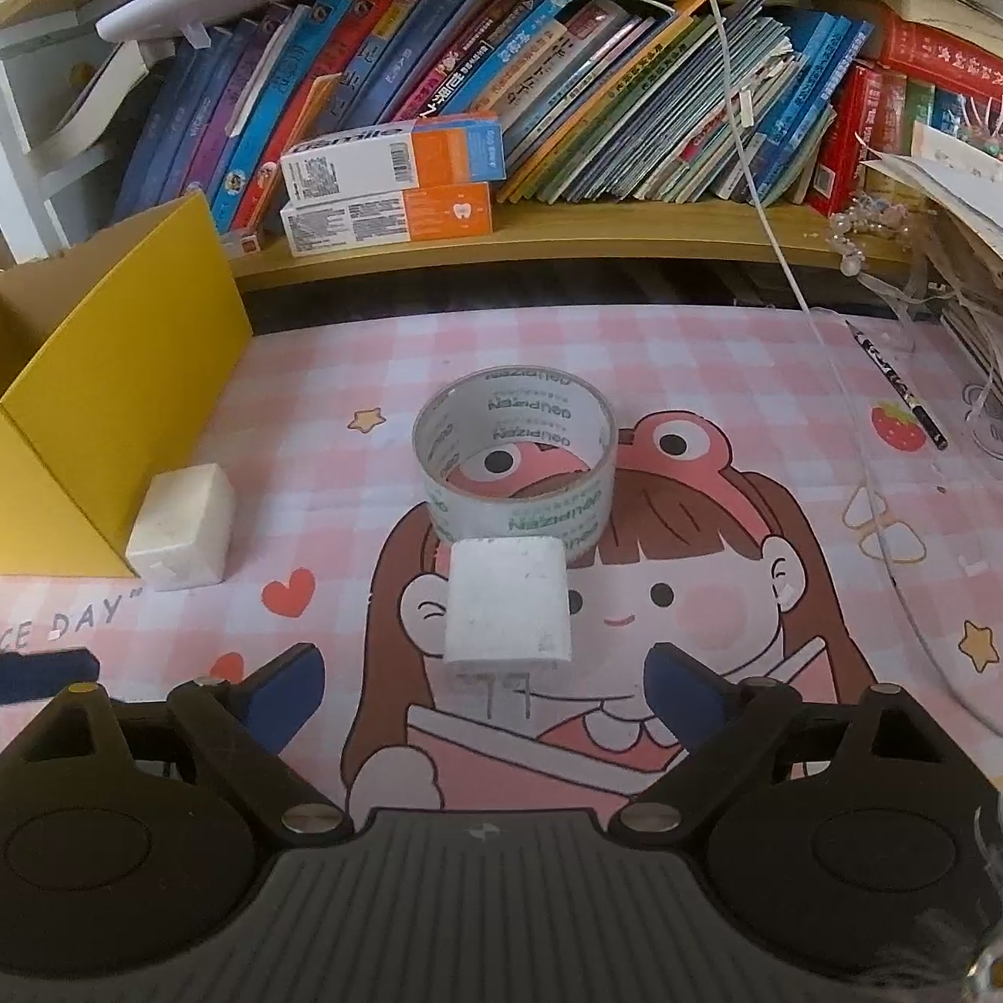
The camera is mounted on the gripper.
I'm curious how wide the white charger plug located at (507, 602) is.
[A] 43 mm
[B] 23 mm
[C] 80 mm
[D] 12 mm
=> A
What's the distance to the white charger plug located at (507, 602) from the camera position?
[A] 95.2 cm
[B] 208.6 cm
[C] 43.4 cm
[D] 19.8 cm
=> D
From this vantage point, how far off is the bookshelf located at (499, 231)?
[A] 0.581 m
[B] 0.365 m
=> B
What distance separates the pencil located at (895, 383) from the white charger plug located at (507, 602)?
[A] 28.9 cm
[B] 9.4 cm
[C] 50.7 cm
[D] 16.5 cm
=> A
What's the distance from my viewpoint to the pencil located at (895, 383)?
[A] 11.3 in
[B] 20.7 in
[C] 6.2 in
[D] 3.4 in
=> A
